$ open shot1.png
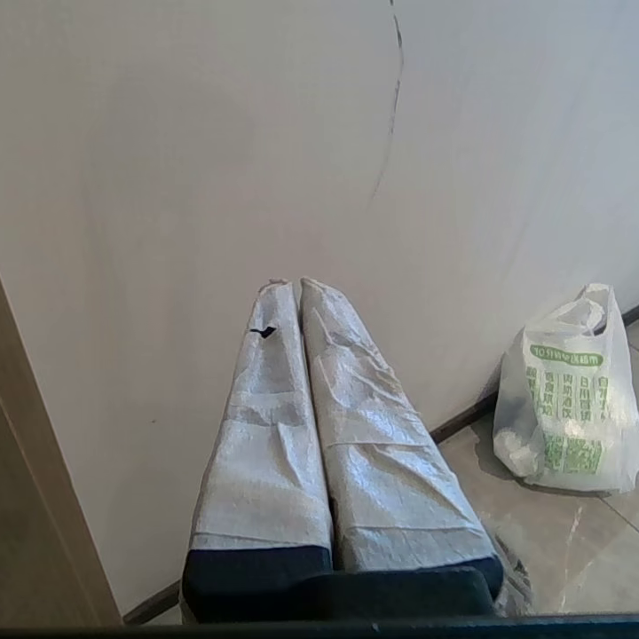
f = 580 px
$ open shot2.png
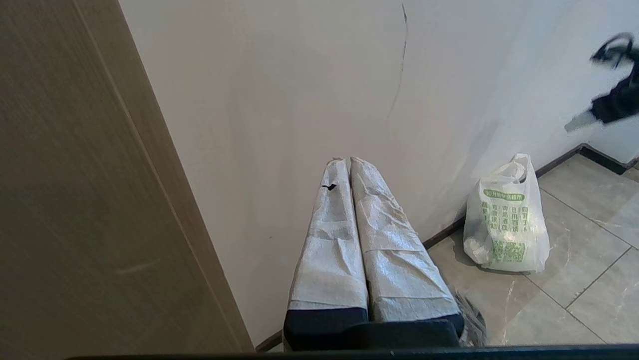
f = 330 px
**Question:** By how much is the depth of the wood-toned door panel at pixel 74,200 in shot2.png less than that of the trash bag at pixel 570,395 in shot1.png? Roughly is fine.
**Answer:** 32 inches

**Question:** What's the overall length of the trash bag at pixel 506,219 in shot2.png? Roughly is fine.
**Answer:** 13 inches

